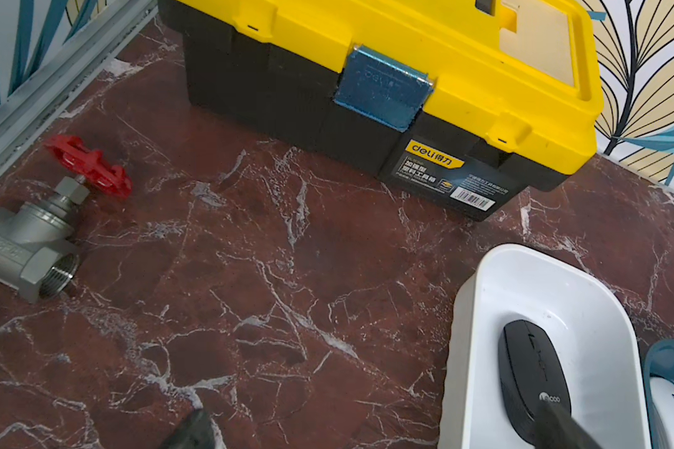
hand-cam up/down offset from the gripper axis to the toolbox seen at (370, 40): 40mm up
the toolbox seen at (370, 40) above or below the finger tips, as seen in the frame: above
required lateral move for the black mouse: right
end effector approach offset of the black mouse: 195mm
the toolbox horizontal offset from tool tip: 3mm to the left
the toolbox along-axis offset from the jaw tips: 251mm
